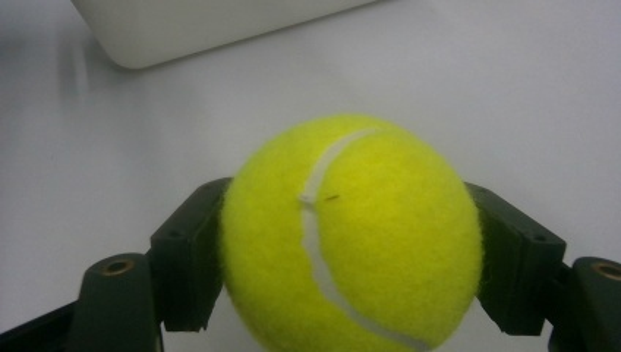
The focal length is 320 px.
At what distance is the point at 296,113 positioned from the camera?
0.650 feet

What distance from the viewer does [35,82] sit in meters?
0.218

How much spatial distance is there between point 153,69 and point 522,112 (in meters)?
0.248

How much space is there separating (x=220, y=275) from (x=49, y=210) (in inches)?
5.46

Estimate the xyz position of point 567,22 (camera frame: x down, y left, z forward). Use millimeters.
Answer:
(-124, -208, 254)

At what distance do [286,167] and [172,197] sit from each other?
0.379ft

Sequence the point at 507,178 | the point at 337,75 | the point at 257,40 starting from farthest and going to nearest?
the point at 257,40
the point at 337,75
the point at 507,178

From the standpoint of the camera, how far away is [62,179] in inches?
6.76

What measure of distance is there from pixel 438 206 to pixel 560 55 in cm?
24.3

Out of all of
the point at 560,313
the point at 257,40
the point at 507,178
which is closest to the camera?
the point at 560,313

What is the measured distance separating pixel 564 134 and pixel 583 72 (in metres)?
0.068

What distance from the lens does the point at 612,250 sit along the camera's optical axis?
0.146 metres

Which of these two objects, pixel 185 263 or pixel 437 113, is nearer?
pixel 185 263

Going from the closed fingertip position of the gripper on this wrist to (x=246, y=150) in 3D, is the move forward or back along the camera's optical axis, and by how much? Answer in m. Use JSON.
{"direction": "forward", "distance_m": 0.069}

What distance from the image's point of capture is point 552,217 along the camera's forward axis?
156 mm

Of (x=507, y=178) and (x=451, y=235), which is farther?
(x=507, y=178)

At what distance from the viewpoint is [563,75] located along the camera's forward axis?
0.711ft

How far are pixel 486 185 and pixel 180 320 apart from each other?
0.521ft

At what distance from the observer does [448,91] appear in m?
0.208

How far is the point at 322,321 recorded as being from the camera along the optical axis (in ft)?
0.202

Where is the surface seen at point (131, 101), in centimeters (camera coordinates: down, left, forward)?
(-4.9, 11.6, 20.6)

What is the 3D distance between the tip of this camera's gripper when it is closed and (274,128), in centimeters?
9.2

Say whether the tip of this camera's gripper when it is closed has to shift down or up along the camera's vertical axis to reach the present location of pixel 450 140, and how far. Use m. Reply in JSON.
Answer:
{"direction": "up", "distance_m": 0.030}

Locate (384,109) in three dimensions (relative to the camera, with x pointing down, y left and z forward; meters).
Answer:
(-0.042, -0.047, 0.199)

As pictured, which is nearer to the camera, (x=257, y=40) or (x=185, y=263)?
(x=185, y=263)

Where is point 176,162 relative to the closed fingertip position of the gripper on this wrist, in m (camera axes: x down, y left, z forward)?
(-0.017, 0.083, 0.065)

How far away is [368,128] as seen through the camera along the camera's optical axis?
7.5 cm
